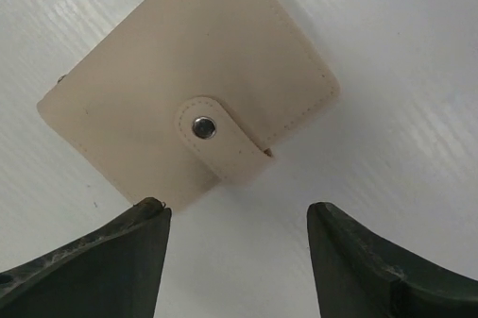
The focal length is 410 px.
How far is the fingertip position from the small metal stud @ [203, 128] (inches)? Digits only. 1.5
